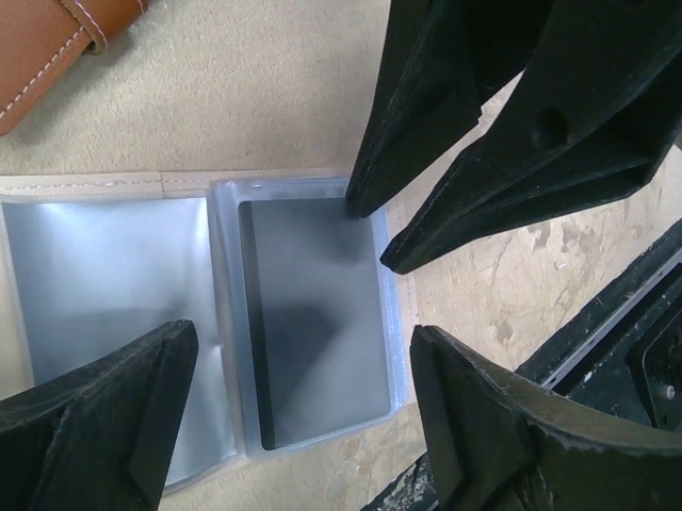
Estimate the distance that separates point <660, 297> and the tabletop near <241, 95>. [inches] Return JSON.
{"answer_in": 13.0}

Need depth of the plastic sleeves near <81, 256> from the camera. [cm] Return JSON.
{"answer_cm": 13.4}

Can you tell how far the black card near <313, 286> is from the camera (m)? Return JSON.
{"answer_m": 0.164}

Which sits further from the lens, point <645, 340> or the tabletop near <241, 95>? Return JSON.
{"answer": "point <645, 340>"}

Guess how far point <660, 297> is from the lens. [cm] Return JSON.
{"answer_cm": 33.8}

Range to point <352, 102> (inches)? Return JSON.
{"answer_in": 7.6}

